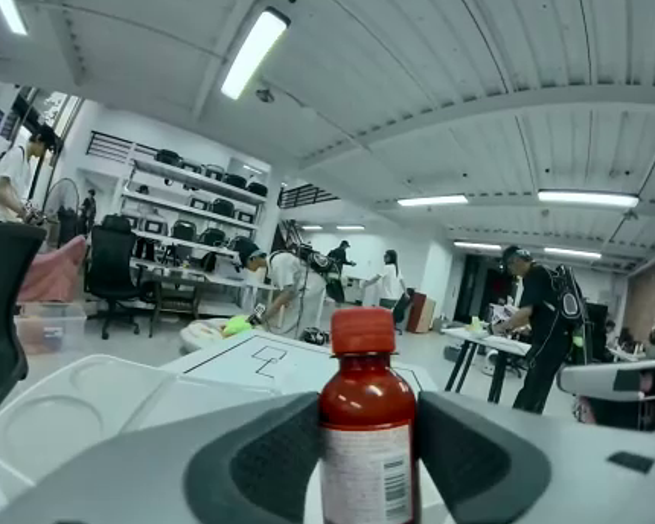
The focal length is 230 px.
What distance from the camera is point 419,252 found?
477.2 centimetres

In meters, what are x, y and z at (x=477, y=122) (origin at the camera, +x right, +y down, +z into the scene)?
(1.490, -1.507, 1.902)

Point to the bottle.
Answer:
(370, 445)

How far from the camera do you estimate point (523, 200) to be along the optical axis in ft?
9.058

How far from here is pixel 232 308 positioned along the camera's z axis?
10.791ft

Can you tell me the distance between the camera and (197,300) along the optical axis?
2475mm

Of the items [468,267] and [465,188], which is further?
[468,267]

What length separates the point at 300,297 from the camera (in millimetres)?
2036

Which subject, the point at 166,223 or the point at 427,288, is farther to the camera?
the point at 427,288

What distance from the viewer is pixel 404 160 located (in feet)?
10.298

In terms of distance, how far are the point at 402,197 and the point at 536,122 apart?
2940mm

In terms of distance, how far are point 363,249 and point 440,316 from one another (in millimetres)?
2539

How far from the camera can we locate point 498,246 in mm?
4205

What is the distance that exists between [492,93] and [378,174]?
235.2cm

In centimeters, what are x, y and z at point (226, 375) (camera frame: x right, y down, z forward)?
(-21.0, 22.2, 42.1)

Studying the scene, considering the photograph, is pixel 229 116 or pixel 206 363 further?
pixel 229 116

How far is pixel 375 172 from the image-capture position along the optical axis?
12.272 feet

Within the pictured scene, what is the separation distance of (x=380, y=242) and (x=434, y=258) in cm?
136.5
